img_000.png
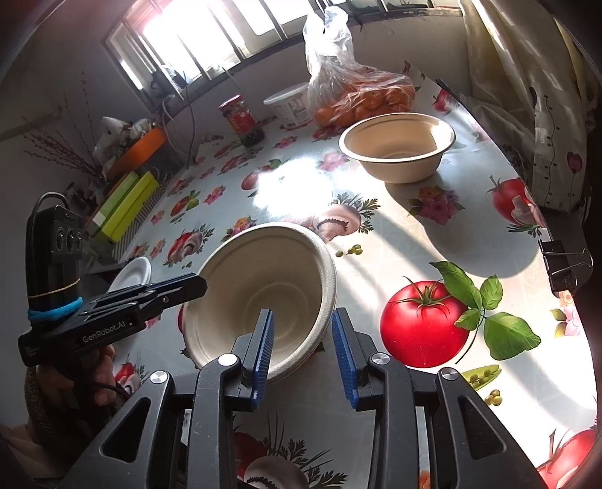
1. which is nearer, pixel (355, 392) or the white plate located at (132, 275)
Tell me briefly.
Should be pixel (355, 392).
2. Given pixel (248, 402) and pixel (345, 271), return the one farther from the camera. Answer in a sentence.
Pixel (345, 271) is deeper.
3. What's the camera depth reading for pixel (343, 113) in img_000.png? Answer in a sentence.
It's roughly 353 millimeters from the lens.
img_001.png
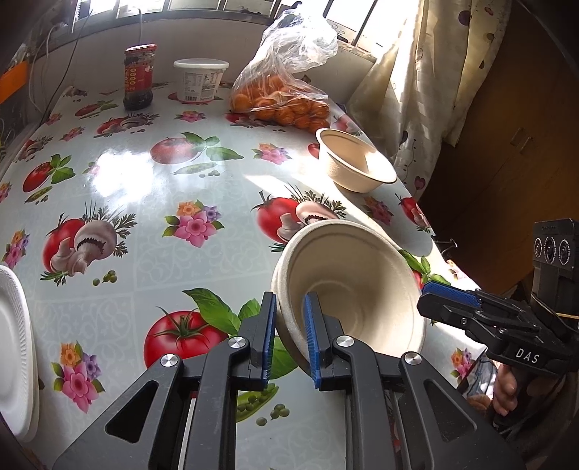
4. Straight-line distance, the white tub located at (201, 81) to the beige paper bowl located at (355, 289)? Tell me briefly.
Straight line: 448 millimeters.
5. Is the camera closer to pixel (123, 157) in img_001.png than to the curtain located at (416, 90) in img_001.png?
Yes
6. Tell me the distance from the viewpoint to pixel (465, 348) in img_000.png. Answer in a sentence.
I'd say 121 millimeters.
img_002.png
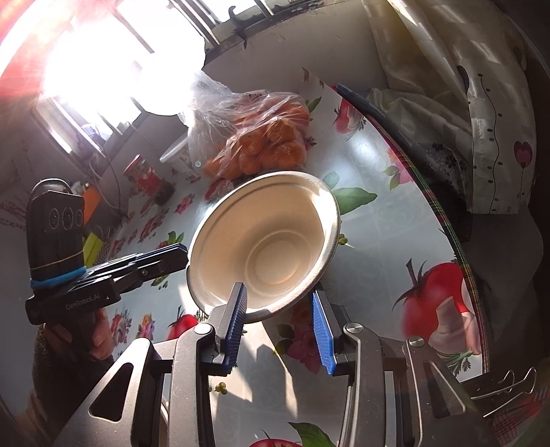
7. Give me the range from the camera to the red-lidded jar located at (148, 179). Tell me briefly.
433 millimeters or so.
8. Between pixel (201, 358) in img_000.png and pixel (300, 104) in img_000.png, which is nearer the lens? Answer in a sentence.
The closer one is pixel (201, 358) in img_000.png.
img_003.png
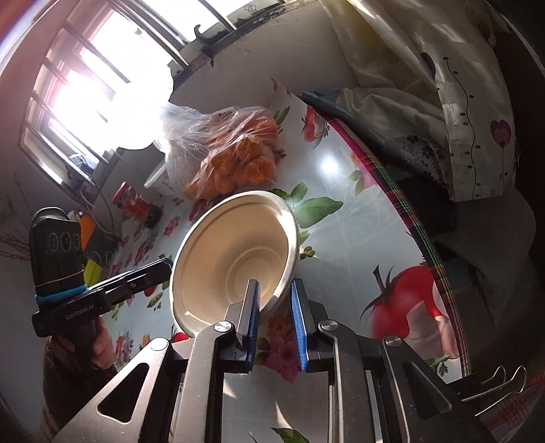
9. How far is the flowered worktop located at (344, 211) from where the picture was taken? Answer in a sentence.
I'd say 179 millimeters.
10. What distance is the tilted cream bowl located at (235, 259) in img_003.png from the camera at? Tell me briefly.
Roughly 211 millimeters.
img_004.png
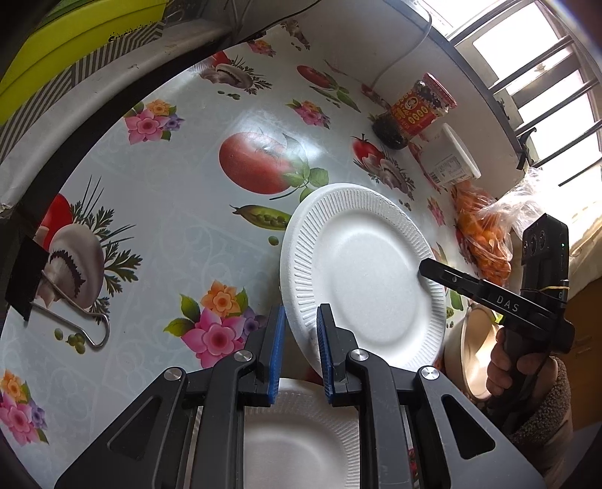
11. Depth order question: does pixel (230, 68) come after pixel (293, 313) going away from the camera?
Yes
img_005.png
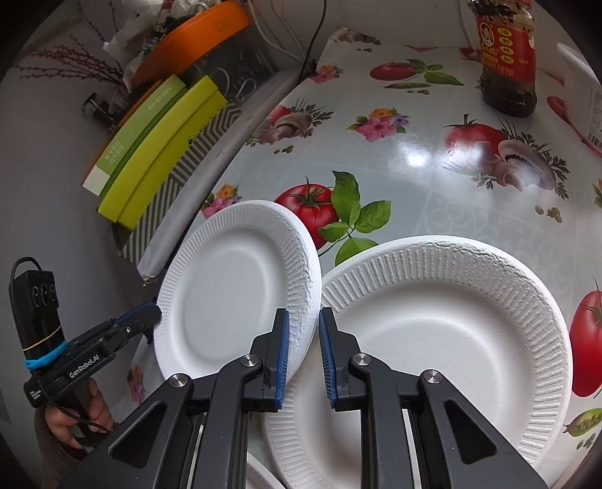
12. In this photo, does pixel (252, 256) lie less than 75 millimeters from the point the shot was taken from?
No
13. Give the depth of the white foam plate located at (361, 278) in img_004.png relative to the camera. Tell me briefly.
Maybe 171 millimeters.
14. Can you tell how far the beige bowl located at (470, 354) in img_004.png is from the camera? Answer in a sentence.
It's about 242 millimeters away.
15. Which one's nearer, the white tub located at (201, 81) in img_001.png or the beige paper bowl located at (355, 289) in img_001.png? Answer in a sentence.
The closer one is the beige paper bowl.
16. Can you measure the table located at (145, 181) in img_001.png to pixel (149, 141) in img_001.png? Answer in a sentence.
It's about 97 millimeters.
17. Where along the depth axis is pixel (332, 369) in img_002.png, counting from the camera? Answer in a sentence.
Its depth is about 66 millimeters.
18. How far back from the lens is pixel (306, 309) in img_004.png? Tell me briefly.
Somewhere near 131 millimeters.
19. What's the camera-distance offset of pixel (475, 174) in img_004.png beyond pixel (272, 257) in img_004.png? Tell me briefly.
By about 141 millimeters.
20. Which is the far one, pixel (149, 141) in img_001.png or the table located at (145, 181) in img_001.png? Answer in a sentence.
Pixel (149, 141) in img_001.png is the more distant one.
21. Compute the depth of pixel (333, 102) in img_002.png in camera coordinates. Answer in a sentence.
Its depth is about 281 millimeters.
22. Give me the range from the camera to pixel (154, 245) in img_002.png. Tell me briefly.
Estimated at 374 millimeters.
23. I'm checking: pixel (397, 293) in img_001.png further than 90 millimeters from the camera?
Yes
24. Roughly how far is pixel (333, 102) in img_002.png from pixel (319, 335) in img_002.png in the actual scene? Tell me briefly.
roughly 327 millimeters
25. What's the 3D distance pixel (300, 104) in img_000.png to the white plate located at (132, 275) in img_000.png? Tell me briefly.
Estimated: 519 millimeters.
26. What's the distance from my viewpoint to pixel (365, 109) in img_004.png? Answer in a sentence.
I'd estimate 339 millimeters.
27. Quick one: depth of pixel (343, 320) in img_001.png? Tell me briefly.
Close to 182 millimeters.
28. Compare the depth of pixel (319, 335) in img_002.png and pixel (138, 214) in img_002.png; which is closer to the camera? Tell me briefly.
Pixel (319, 335) in img_002.png, it seems.
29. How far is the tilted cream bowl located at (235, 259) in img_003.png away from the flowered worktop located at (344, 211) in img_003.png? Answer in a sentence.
I get 116 millimeters.
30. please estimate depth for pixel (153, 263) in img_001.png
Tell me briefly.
Roughly 167 millimeters from the viewpoint.
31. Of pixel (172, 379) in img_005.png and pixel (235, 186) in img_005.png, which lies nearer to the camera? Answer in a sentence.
Pixel (172, 379) in img_005.png is nearer the lens.
